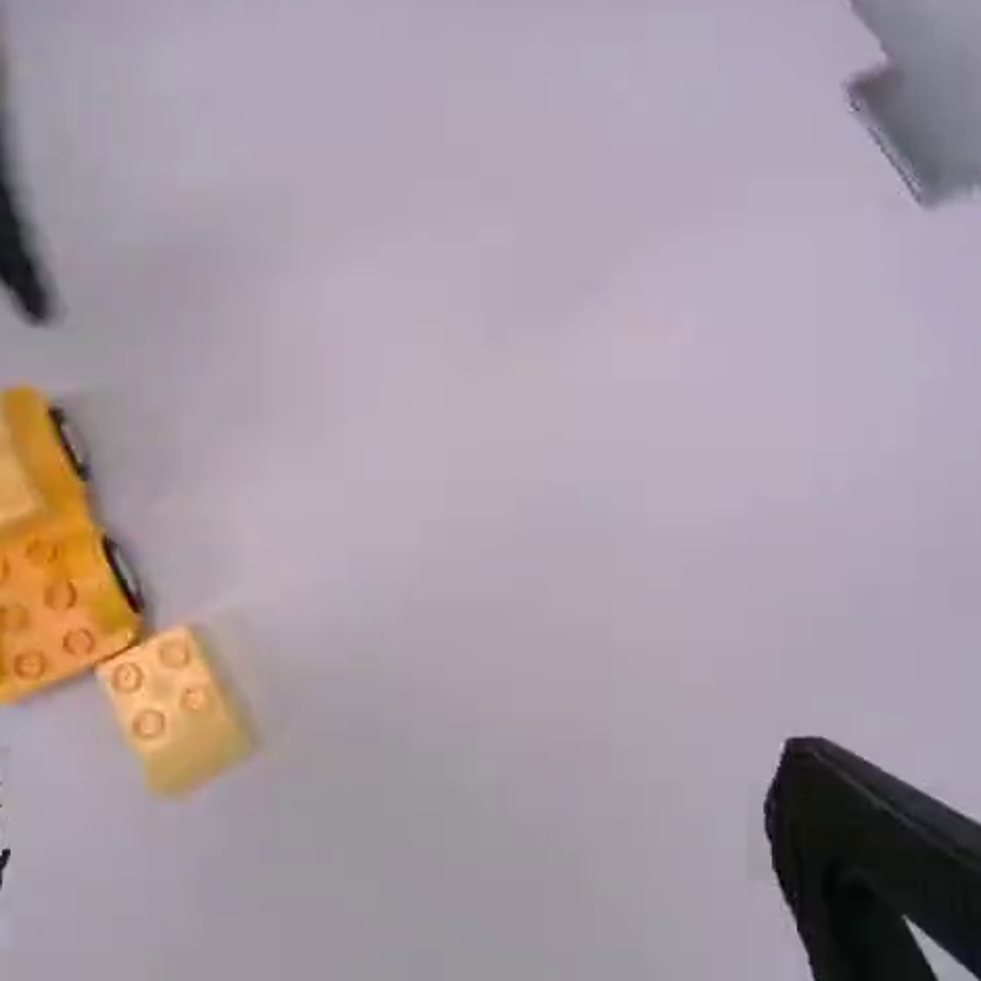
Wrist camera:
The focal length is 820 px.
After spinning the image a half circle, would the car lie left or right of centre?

right

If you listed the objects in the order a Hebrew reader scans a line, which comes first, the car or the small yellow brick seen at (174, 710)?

the small yellow brick

